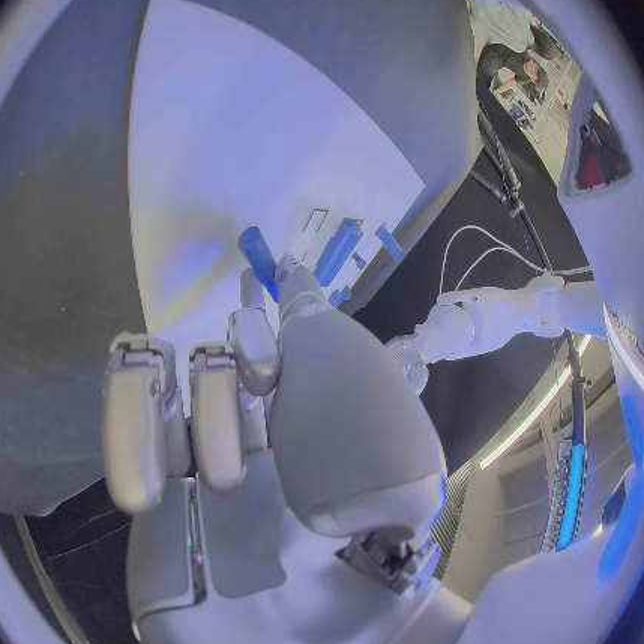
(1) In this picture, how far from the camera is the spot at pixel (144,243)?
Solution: Somewhere near 7 centimeters.
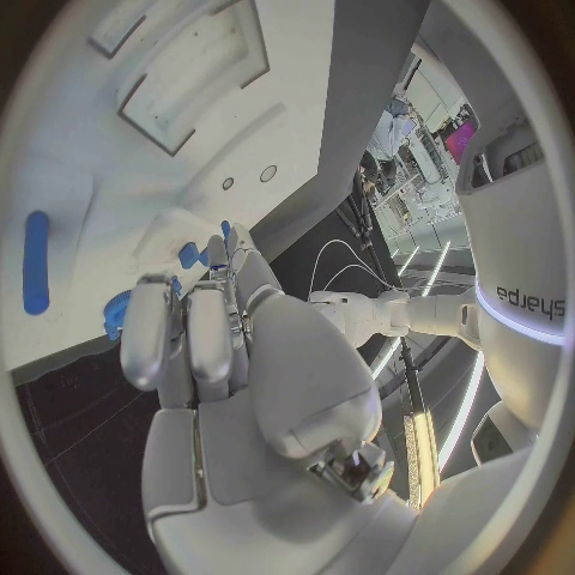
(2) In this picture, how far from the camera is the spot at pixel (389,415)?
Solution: Somewhere near 231 centimeters.
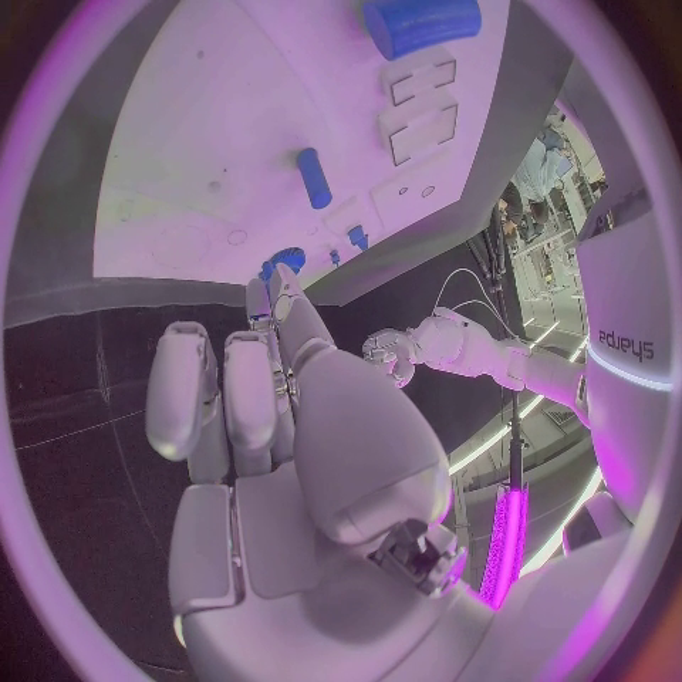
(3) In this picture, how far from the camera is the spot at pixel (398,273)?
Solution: Somewhere near 71 centimeters.
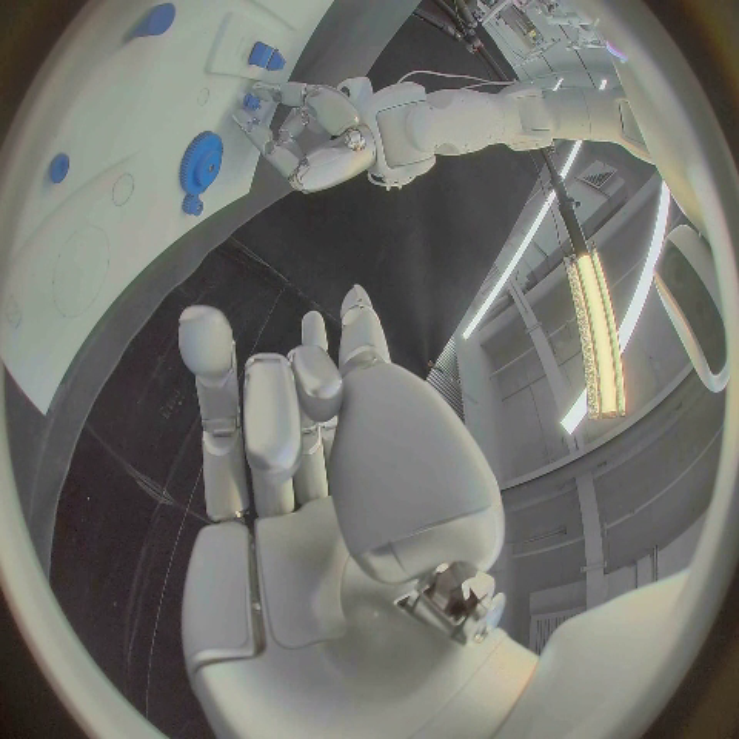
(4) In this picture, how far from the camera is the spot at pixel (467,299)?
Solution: Somewhere near 111 centimeters.
